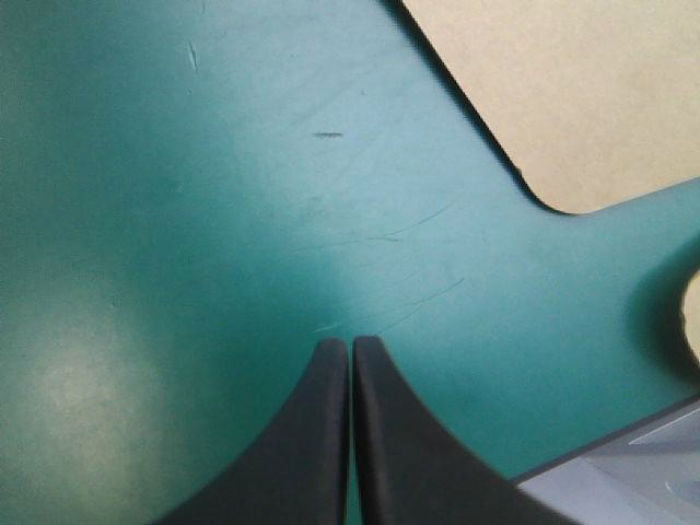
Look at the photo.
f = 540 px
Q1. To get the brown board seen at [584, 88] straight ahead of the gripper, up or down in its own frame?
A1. up

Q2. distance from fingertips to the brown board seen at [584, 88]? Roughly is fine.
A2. 14 centimetres

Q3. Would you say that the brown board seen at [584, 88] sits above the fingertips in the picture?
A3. yes

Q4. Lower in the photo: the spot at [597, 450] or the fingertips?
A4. the spot at [597, 450]

